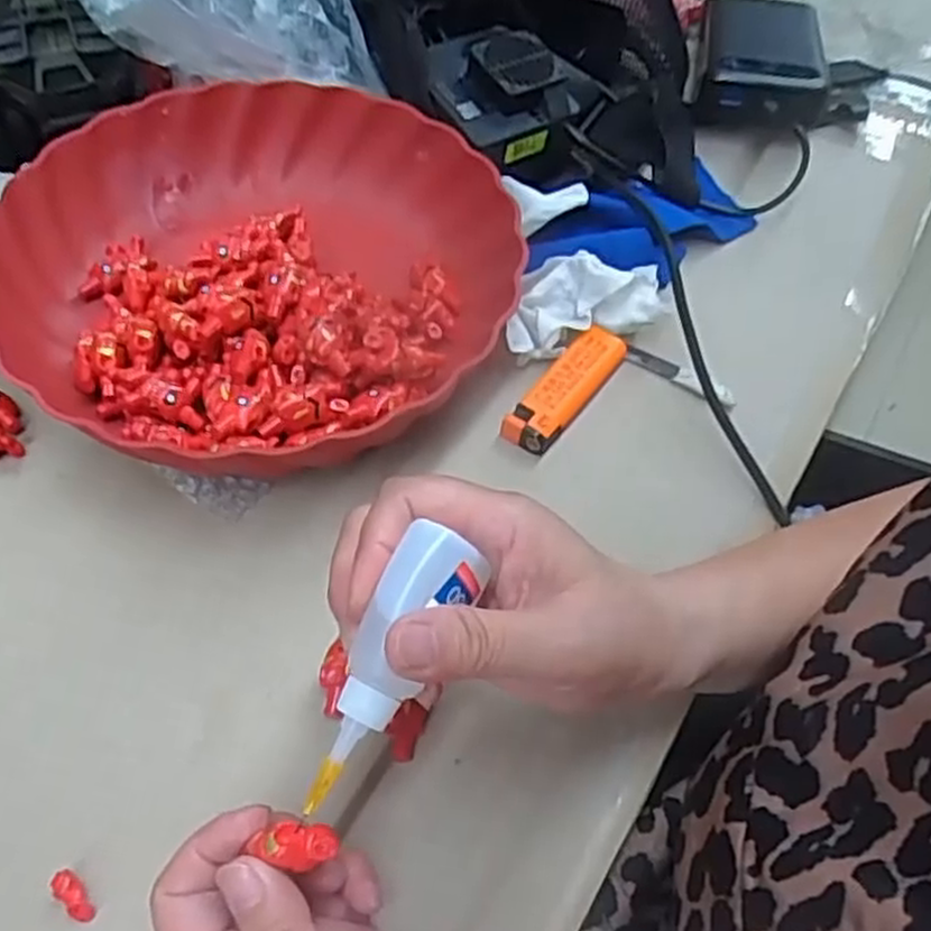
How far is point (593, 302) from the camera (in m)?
0.397
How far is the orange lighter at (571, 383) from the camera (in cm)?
40.3
